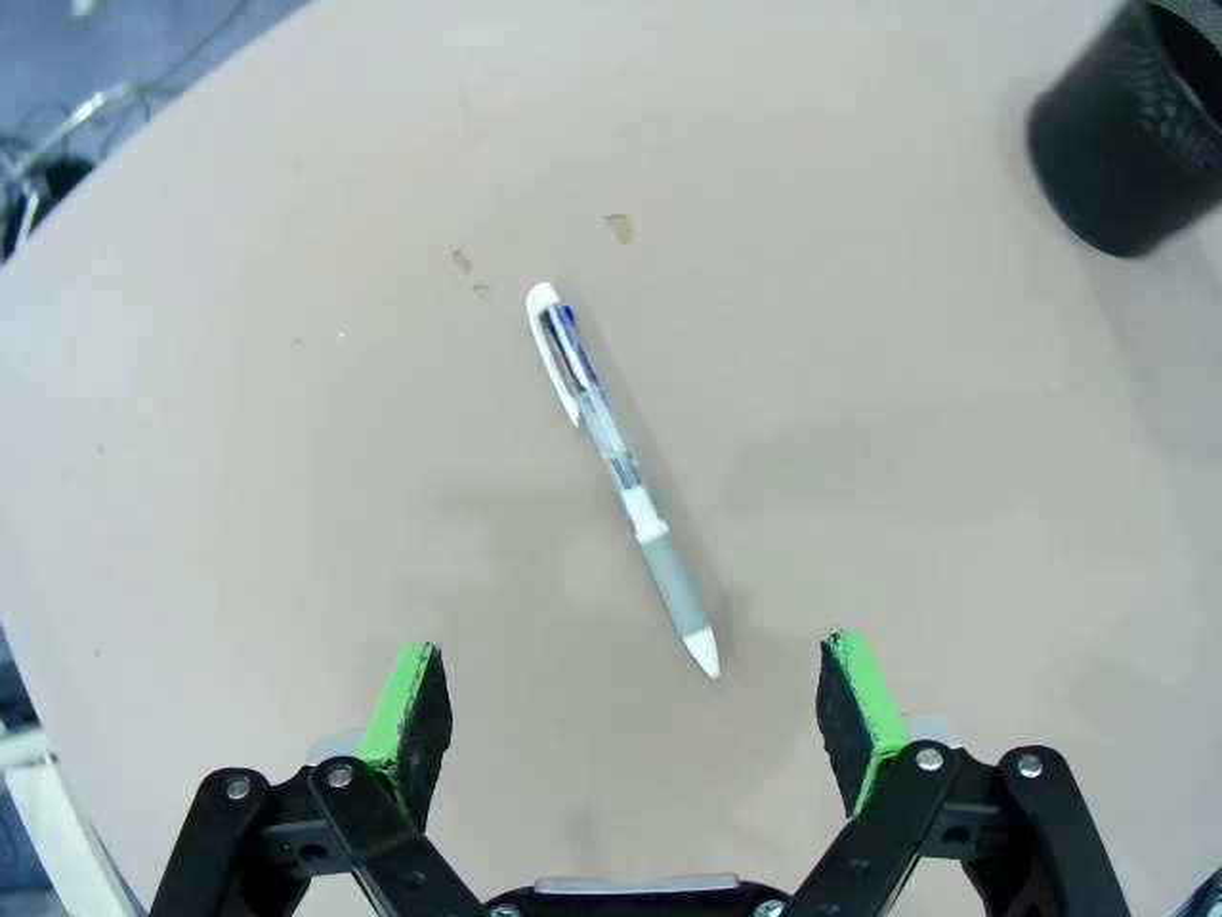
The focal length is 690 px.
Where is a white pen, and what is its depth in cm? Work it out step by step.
Pixel: (619, 461)
Edges: (535, 285), (707, 675)
Span in the image = √((707 - 535)² + (675 - 285)²) = 426 px
True span ≈ 14.5 cm
Distance = focal length × true span / span in the image = 690 × 14.5 / 426 = 23.5 cm
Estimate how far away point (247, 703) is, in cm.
24.1
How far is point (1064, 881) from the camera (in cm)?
6.3
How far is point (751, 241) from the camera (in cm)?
22.8
